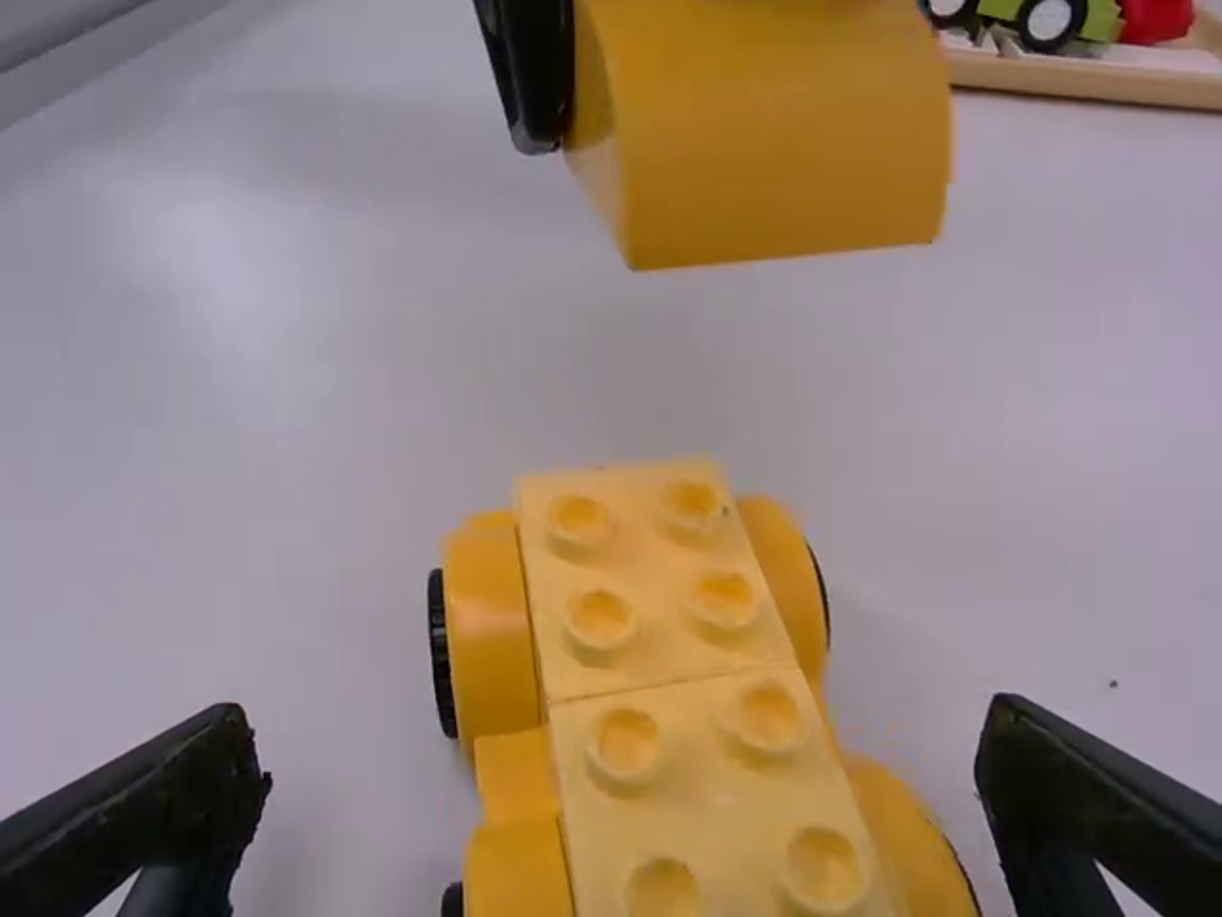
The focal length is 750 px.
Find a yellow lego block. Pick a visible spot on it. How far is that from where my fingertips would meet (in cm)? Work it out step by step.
Where the fingertips would meet: pixel (618, 742), depth ≈ 9.5 cm
Yellow lego block: pixel (646, 587), depth ≈ 10.1 cm
Forward = object depth − fingertip depth = 10.1 − 9.5 = 0.6 cm
Right of the fingertips ≈ 0.4 cm
Down from the fingertips ≈ -1.9 cm
Straight-line distance = √(forward² + right² + down²) = √(0.6² + 0.4² + (-1.9)²) = 2.0 cm
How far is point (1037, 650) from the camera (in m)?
0.143
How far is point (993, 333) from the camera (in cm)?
21.6
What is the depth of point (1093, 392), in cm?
19.9
